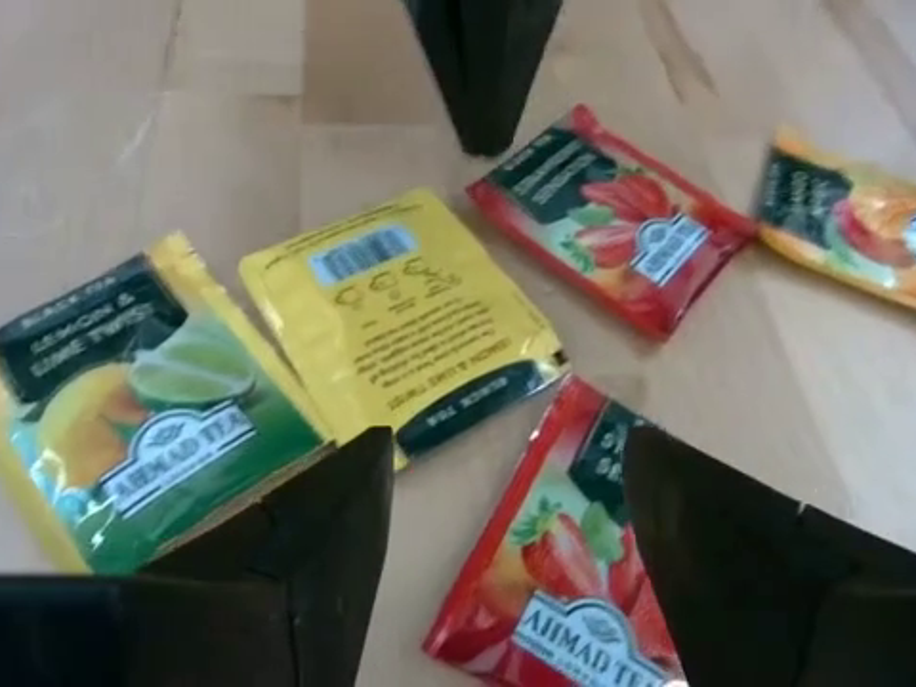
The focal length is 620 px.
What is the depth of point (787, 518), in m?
0.073
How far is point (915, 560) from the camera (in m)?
0.064
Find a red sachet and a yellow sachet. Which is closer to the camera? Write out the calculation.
Red sachet: pixel (619, 226), depth ≈ 19.3 cm
Yellow sachet: pixel (420, 344), depth ≈ 16.5 cm
Compare the depths: 16.5 < 19.3
Closer to the camera: yellow sachet
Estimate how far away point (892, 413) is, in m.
0.175
